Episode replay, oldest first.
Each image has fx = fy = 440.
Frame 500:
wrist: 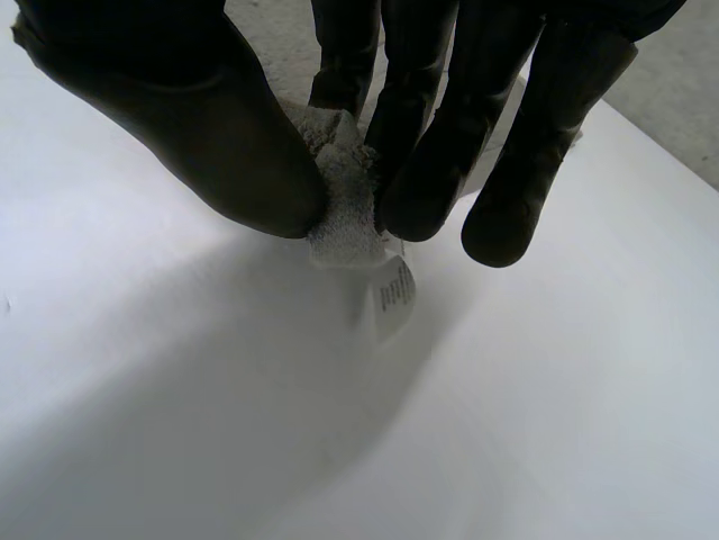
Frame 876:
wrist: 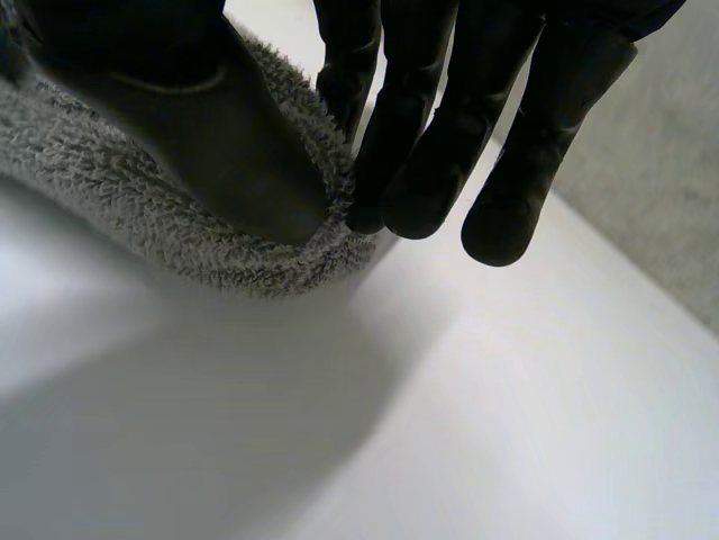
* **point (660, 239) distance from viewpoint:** 583 mm
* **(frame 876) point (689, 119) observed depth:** 536 mm
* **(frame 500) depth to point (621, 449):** 189 mm
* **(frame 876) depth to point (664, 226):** 577 mm
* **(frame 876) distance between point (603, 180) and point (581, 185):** 28 mm
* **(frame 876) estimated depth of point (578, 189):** 620 mm
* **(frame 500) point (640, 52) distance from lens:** 523 mm
